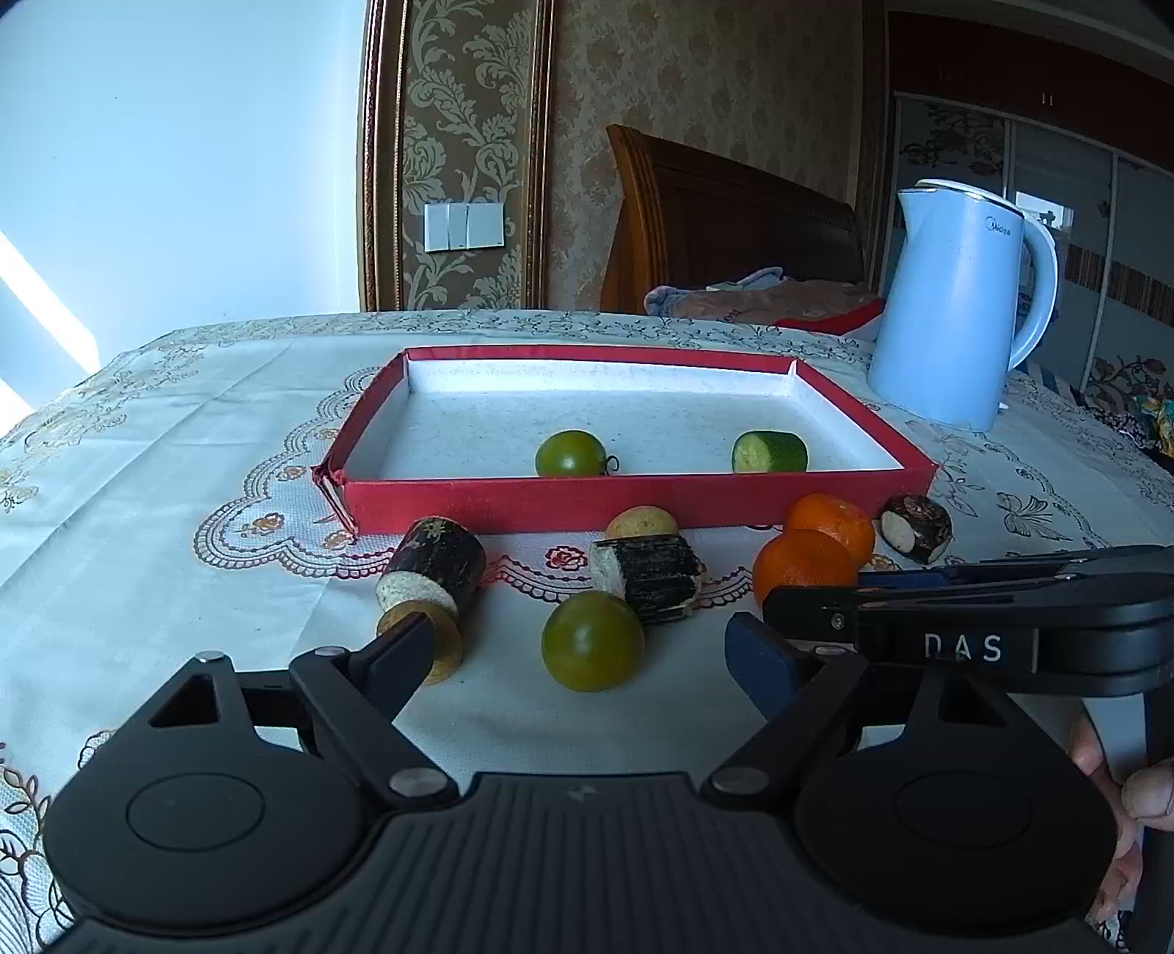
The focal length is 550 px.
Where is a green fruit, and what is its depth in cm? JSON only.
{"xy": [593, 641], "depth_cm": 16.8}
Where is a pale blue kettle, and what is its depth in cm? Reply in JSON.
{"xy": [947, 349], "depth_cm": 41.6}
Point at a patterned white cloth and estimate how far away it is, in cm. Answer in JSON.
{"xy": [165, 521], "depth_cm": 23.7}
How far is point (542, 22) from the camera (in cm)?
82.4
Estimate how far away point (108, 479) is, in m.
0.27
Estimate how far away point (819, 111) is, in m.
1.82
